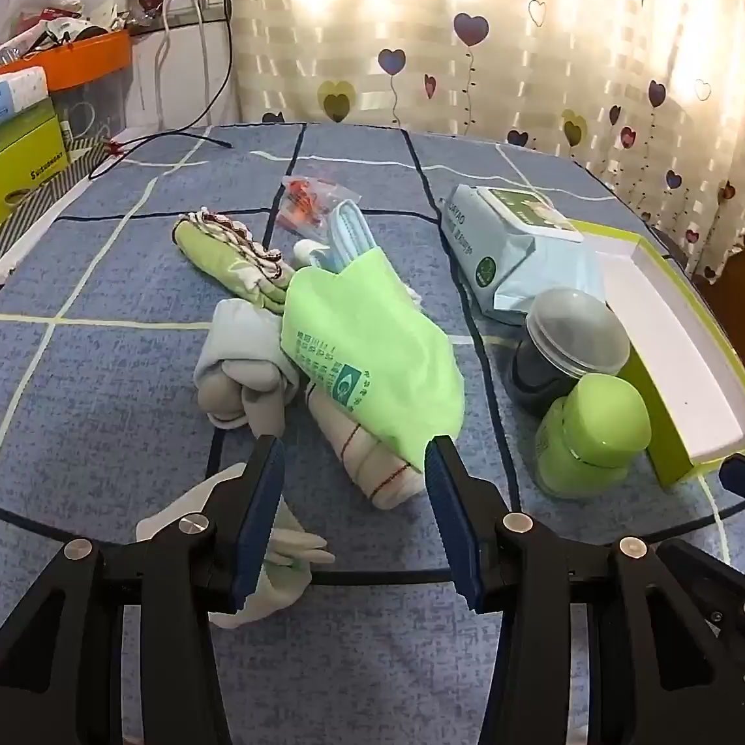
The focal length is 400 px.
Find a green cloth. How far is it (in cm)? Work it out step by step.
Location: (355, 329)
Opposite edges: (303, 269), (458, 433)
Size in the image = √((458 - 303)² + (433 - 269)²) = 226 px
Actual size ≈ 10.6 cm
Depth = focal length × actual size / size in the image = 400 × 10.6 / 226 = 18.8 cm
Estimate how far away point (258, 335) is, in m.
0.209
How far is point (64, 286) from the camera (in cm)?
28.9
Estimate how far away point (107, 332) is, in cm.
25.6
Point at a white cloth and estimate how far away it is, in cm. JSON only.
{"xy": [293, 550], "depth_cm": 14.2}
